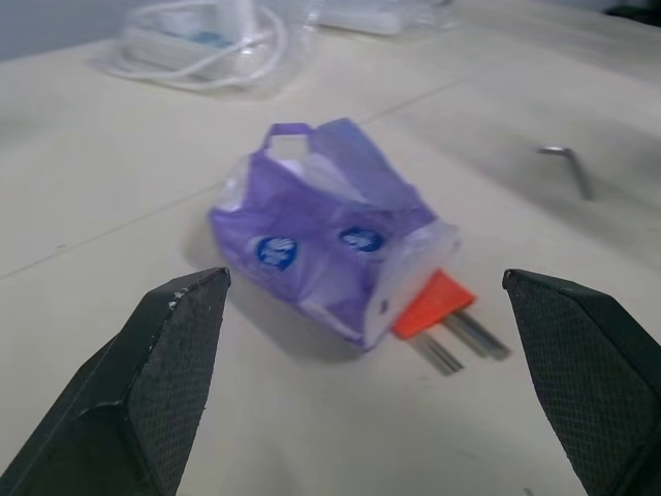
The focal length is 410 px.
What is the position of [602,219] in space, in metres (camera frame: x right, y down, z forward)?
(0.190, -0.022, 0.282)

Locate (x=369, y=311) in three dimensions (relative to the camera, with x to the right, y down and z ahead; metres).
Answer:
(0.018, 0.028, 0.187)

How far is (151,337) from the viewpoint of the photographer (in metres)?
0.07

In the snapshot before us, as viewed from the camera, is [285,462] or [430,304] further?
[430,304]

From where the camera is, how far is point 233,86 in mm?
439

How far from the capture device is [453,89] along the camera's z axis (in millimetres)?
446

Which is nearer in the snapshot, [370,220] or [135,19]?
[370,220]

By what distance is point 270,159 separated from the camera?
0.770 ft

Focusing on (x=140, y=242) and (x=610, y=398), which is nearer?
(x=610, y=398)

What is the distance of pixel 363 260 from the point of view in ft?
0.62

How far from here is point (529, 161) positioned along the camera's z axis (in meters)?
0.33

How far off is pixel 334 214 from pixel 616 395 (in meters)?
0.15

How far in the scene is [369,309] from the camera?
187mm

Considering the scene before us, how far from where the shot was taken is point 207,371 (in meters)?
0.09

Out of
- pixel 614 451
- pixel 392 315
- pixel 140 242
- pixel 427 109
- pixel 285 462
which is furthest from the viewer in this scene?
pixel 427 109

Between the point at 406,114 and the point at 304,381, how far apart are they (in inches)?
11.79

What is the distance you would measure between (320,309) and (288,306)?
1.59 inches

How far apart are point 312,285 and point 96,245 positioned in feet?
0.53

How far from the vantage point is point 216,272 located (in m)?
0.10

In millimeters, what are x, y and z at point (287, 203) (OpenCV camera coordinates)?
(-24, -26, 224)

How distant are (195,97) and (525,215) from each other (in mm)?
341

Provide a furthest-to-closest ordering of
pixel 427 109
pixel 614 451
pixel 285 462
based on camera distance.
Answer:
pixel 427 109 > pixel 285 462 > pixel 614 451

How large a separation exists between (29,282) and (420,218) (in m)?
0.23
